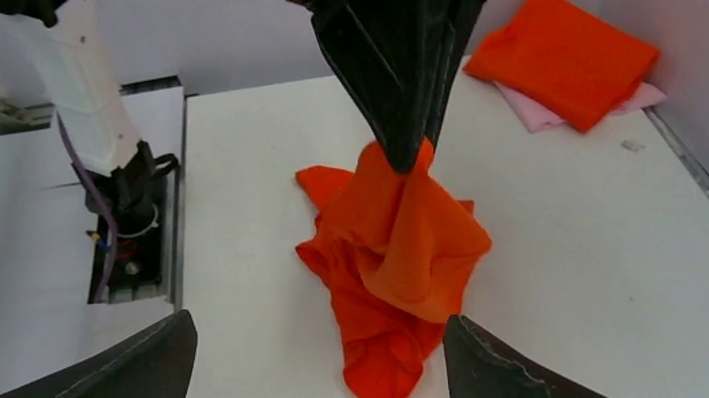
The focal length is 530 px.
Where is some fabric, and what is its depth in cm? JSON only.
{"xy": [537, 118], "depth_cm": 77.8}
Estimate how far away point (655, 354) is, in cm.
57.5
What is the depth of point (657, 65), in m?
0.80
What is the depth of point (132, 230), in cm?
68.5
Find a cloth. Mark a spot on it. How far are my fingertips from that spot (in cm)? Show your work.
Where the fingertips would meet: pixel (319, 327), depth ≈ 14.9 cm
Cloth: pixel (554, 53), depth ≈ 80.4 cm
Ahead = object depth - fingertip depth = 80.4 - 14.9 = 65.5 cm
Right of the fingertips ≈ 33.3 cm
Down from the fingertips ≈ -34.8 cm
Straight-line distance = sqrt(ahead^2 + right^2 + down^2) = sqrt(65.5^2 + 33.3^2 + (-34.8)^2) = 81.3 cm
